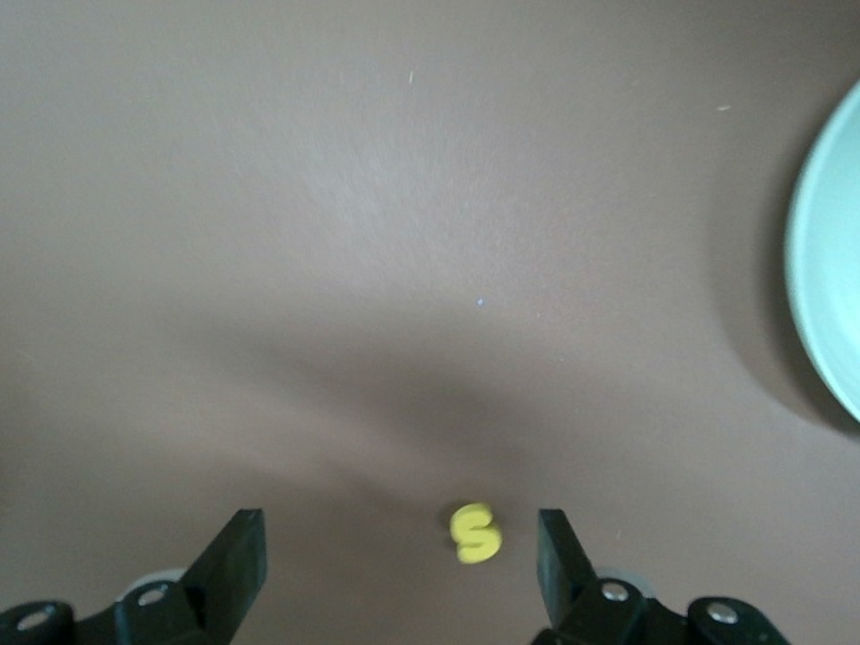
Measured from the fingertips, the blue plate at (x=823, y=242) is eight inches away.
